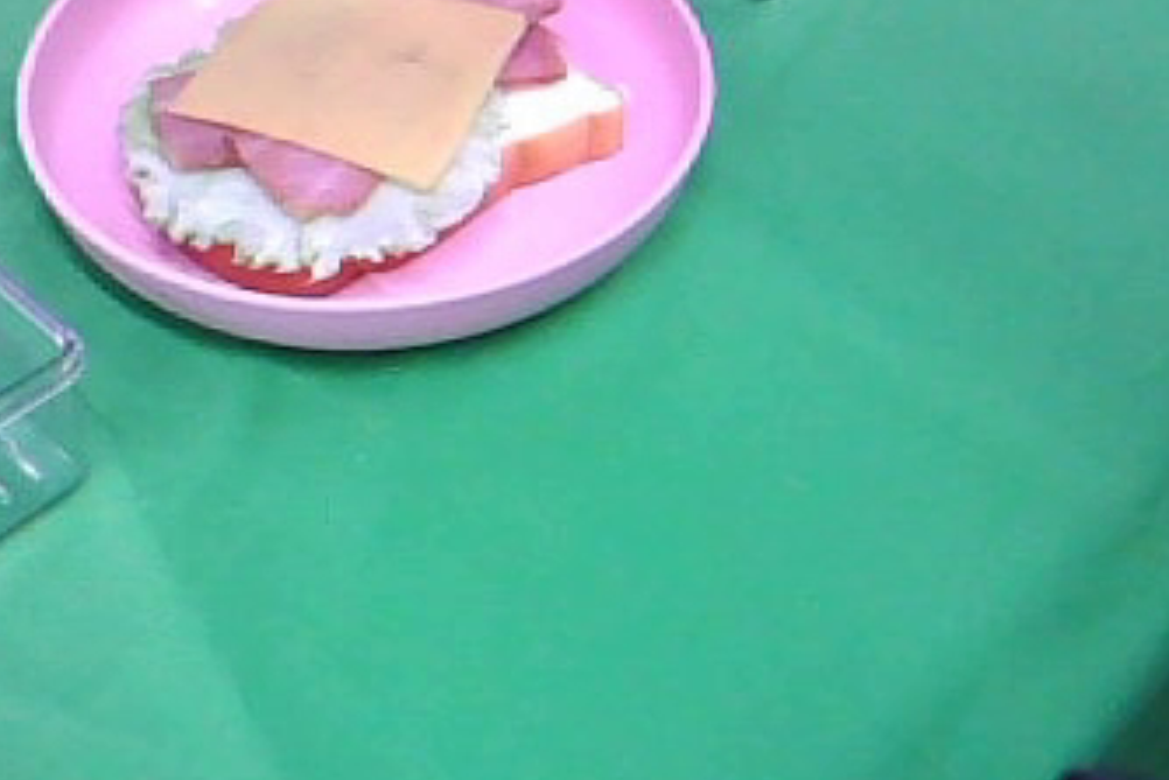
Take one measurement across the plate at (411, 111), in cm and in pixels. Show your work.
Actual size ≈ 20.6 cm
Edges: (19, 111), (708, 111)
Size in the image = 708 - 19 = 689 px
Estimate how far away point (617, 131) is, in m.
0.534
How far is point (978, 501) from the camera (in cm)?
45.8
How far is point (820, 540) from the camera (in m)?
0.449
